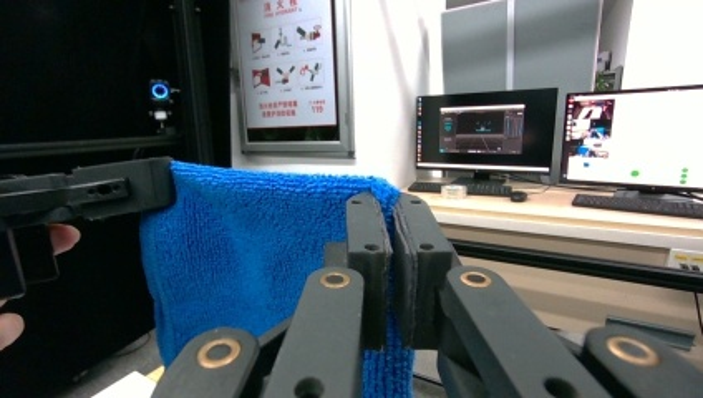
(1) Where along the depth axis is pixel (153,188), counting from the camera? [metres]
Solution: ~0.169 m.
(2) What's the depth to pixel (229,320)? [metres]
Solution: ~0.177 m.
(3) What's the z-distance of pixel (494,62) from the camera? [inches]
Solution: ~69.5 in.
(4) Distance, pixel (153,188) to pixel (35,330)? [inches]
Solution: ~60.9 in.
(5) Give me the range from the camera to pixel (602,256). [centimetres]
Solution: ~114.5 cm.
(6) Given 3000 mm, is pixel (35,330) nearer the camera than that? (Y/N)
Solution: Y.
